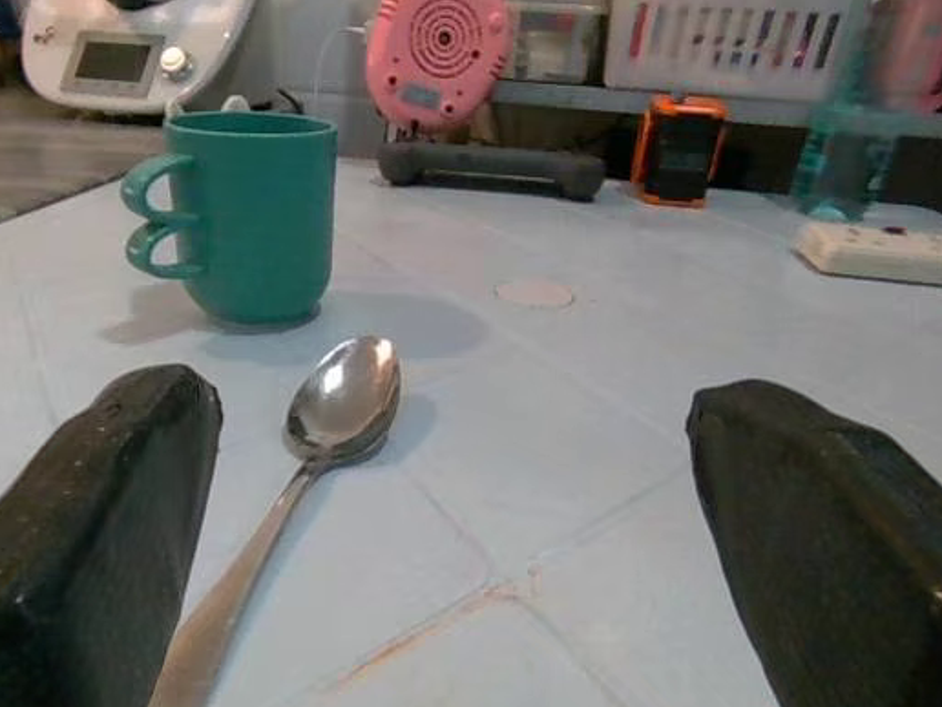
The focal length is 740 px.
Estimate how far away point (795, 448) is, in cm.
7.7
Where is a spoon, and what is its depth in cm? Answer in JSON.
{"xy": [342, 415], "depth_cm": 26.9}
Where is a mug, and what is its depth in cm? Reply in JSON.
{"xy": [252, 174], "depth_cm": 32.6}
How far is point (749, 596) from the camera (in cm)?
8.5
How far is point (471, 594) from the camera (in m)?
0.21
